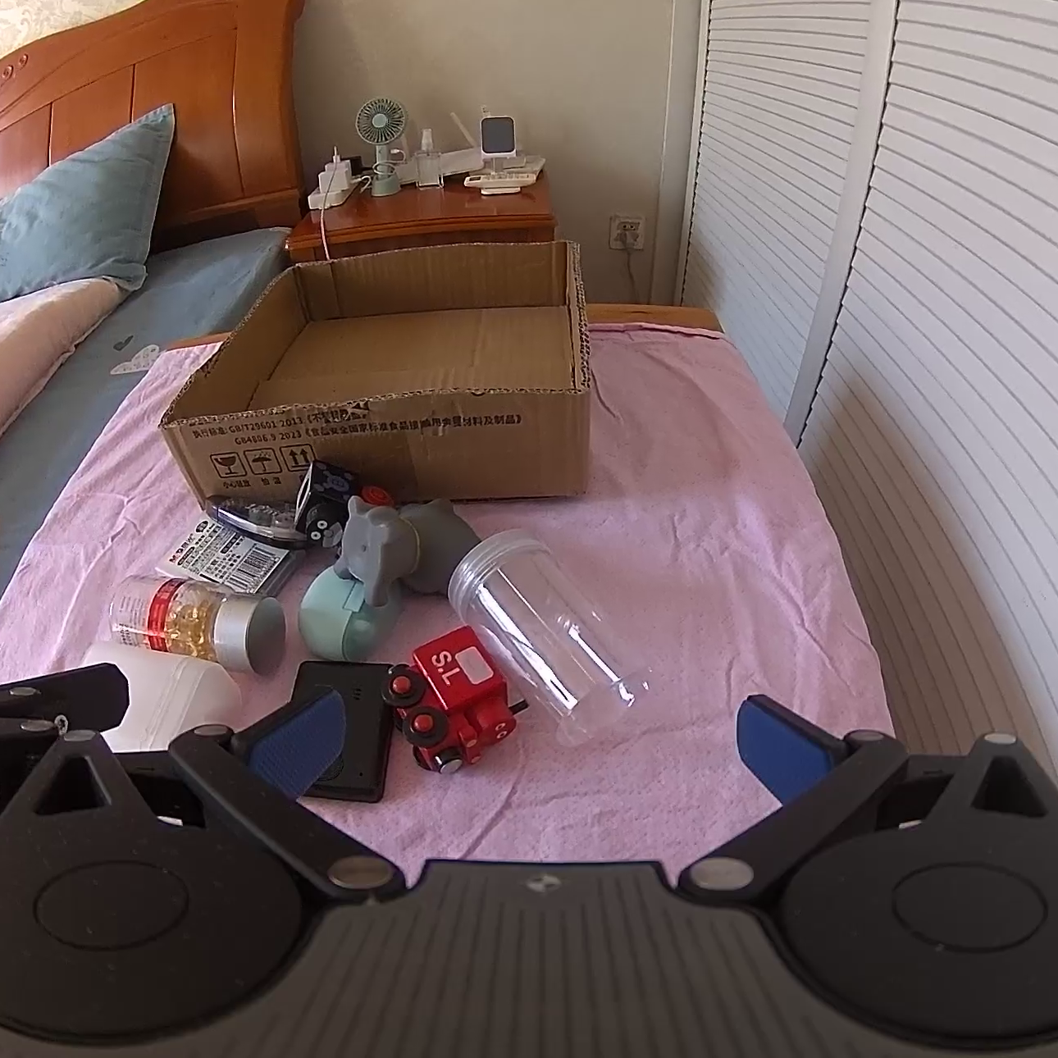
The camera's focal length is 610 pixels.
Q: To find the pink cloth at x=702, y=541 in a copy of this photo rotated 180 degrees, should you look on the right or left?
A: left
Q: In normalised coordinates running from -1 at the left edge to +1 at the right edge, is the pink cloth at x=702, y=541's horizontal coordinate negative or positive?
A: positive
